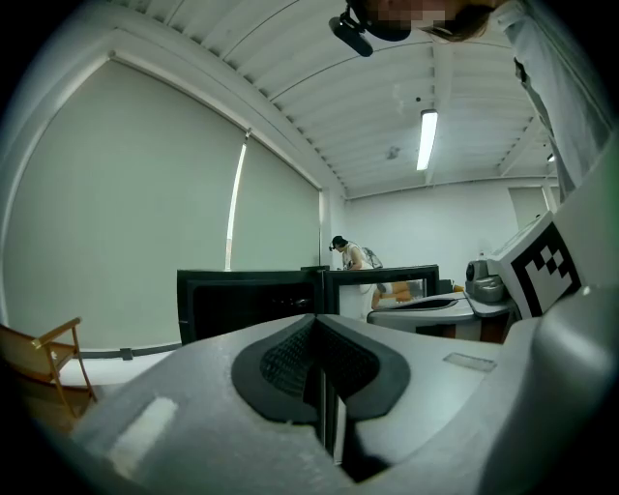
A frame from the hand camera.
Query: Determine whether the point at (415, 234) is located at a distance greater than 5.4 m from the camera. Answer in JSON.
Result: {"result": false}
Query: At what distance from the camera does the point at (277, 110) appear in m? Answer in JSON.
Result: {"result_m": 1.43}
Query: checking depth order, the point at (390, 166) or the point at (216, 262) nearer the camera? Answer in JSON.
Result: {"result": "point at (216, 262)"}
